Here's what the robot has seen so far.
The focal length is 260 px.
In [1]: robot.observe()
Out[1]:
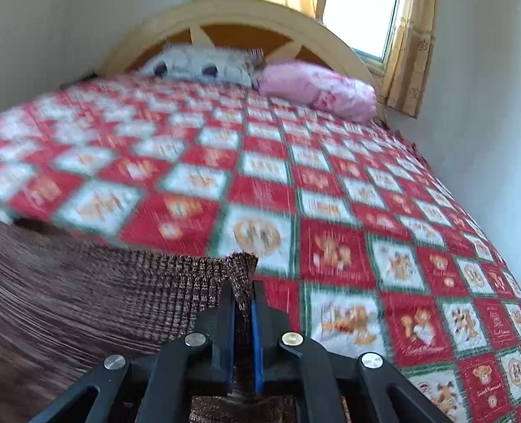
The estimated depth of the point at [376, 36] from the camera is 129.5 centimetres.
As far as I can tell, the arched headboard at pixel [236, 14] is 118.9 centimetres from the camera.
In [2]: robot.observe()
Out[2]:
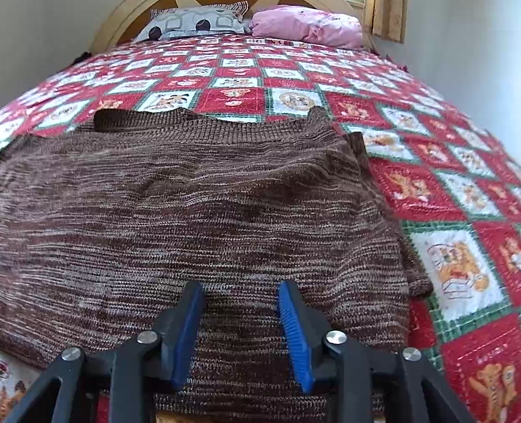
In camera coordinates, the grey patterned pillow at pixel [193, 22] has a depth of 106.3 centimetres.
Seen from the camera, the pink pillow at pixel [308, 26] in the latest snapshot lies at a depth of 100.7 centimetres.
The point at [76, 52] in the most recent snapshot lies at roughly 127.2 centimetres from the camera.
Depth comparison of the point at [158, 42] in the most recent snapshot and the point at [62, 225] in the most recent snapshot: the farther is the point at [158, 42] in the most recent snapshot.
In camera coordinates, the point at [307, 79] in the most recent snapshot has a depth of 47.2 centimetres.
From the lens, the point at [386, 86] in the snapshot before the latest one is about 132.8 centimetres away.
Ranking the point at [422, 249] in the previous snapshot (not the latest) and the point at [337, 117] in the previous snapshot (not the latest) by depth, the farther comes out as the point at [337, 117] in the previous snapshot (not the latest).
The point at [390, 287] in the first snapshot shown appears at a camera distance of 26.8 centimetres.
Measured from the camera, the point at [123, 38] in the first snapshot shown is 126.2 centimetres away.
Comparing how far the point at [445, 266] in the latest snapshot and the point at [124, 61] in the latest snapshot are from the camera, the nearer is the point at [445, 266] in the latest snapshot.
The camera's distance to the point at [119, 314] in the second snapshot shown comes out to 10.8 centimetres.
